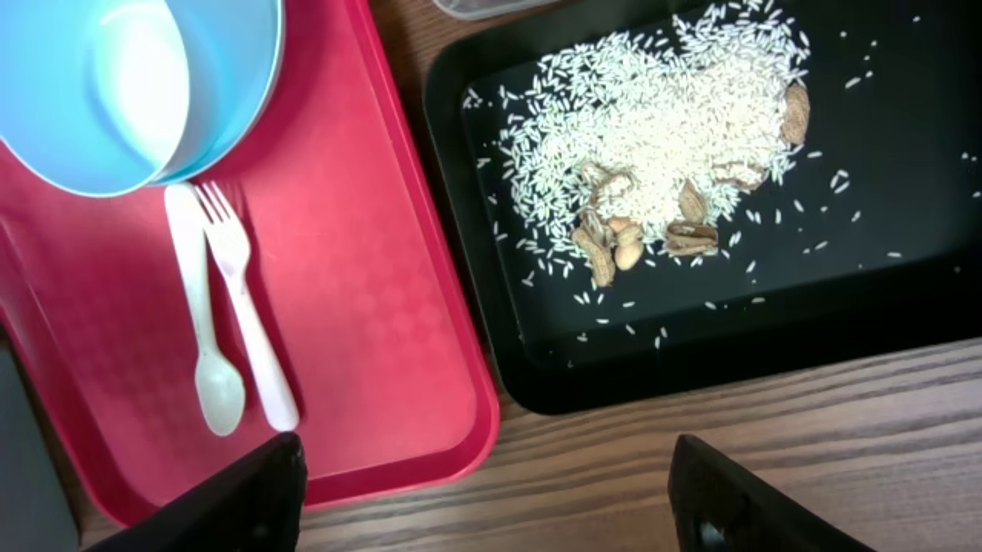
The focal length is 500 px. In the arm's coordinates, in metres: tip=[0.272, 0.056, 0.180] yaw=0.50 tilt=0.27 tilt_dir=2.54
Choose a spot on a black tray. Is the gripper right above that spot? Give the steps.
Black tray: pixel (844, 312)
Going straight down, the gripper lands at: (529, 275)
Error right in the image ≈ 0.165 m
Error up in the image ≈ -0.014 m
Image right, in the arm's axes = (cos(yaw), sin(yaw)) = (cos(0.50), sin(0.50)) = (0.878, 0.479)
Image up, in the arm's axes = (-sin(yaw), cos(yaw)) = (-0.479, 0.878)
Move = error right * image right + error up * image up = 0.165 * (0.878, 0.479) + (-0.014) * (-0.479, 0.878) = (0.152, 0.067) m
Target = tip + move = (0.272, 0.056) + (0.152, 0.067) = (0.424, 0.123) m
Distance to move = sqrt(0.152^2 + 0.067^2) = 0.166 m
Lined up (within 0.02 m)? 0.166 >= 0.02, so no
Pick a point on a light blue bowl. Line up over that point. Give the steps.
Light blue bowl: pixel (138, 77)
Going straight down, the gripper lands at: (529, 275)
Error right in the image ≈ -0.227 m
Error up in the image ≈ 0.109 m
Image right, in the arm's axes = (cos(yaw), sin(yaw)) = (cos(0.50), sin(0.50)) = (0.878, 0.479)
Image up, in the arm's axes = (-sin(yaw), cos(yaw)) = (-0.479, 0.878)
Move = error right * image right + error up * image up = -0.227 * (0.878, 0.479) + 0.109 * (-0.479, 0.878) = (-0.252, -0.013) m
Target = tip + move = (0.272, 0.056) + (-0.252, -0.013) = (0.020, 0.043) m
Distance to move = sqrt((-0.252)^2 + (-0.013)^2) = 0.252 m
Already lined up (within 0.02 m)? 0.252 >= 0.02, so no
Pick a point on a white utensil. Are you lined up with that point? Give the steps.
White utensil: pixel (220, 385)
Going straight down, the gripper lands at: (529, 275)
Error right in the image ≈ -0.192 m
Error up in the image ≈ -0.076 m
Image right, in the arm's axes = (cos(yaw), sin(yaw)) = (cos(0.50), sin(0.50)) = (0.878, 0.479)
Image up, in the arm's axes = (-sin(yaw), cos(yaw)) = (-0.479, 0.878)
Move = error right * image right + error up * image up = -0.192 * (0.878, 0.479) + (-0.076) * (-0.479, 0.878) = (-0.132, -0.159) m
Target = tip + move = (0.272, 0.056) + (-0.132, -0.159) = (0.140, -0.103) m
Distance to move = sqrt((-0.132)^2 + (-0.159)^2) = 0.207 m
Lined up (within 0.02 m)? 0.207 >= 0.02, so no
